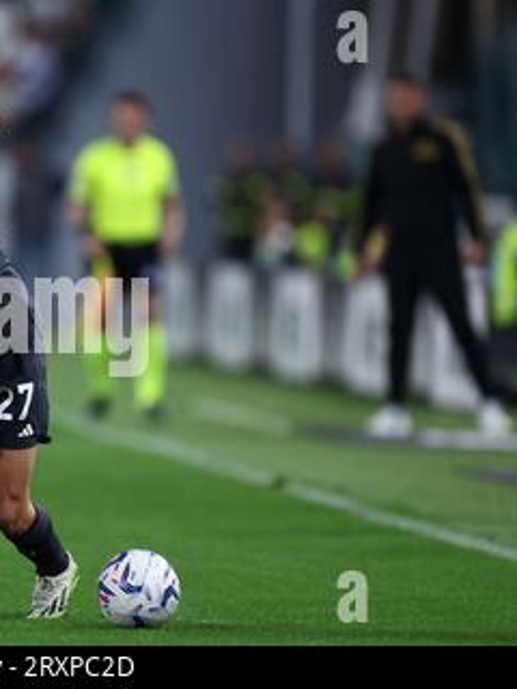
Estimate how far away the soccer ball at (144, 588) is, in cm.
889.1
